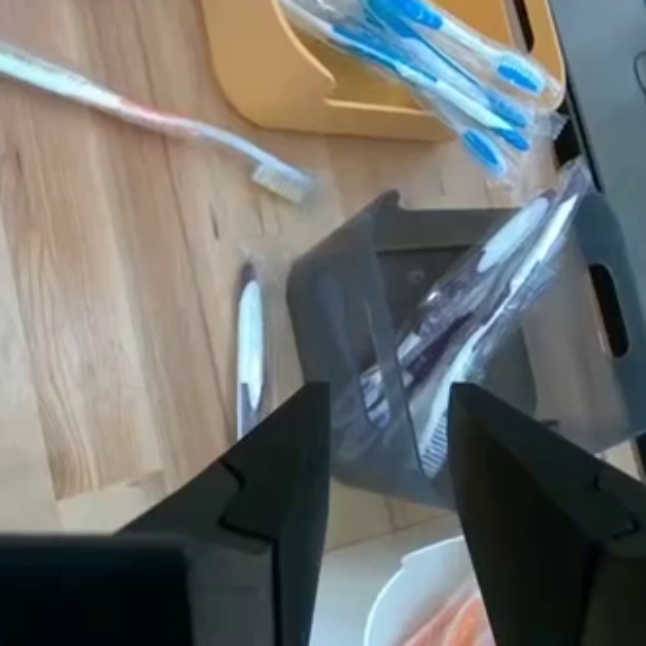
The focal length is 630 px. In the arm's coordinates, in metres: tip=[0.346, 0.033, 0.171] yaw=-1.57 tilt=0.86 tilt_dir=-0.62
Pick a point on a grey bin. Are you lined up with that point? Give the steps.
Grey bin: at (563, 368)
Going straight down, the gripper lands at: (102, 456)
Error right in the image ≈ 0.272 m
Error up in the image ≈ 0.063 m
Image right, in the arm's axes = (cos(yaw), sin(yaw)) = (cos(-1.57), sin(-1.57)) = (0.001, -1.000)
Image up, in the arm's axes = (-sin(yaw), cos(yaw)) = (1.000, 0.001)
Move = error right × image right + error up × image up = 0.272 × (0.001, -1.000) + 0.063 × (1.000, 0.001) = (0.063, -0.272) m
Goal = tip + move = (0.346, 0.033) + (0.063, -0.272) = (0.409, -0.239) m
Distance to move = √(0.063² + (-0.272)²) = 0.279 m
Lined up (within 0.02 m)? 0.279 ≥ 0.02, so no
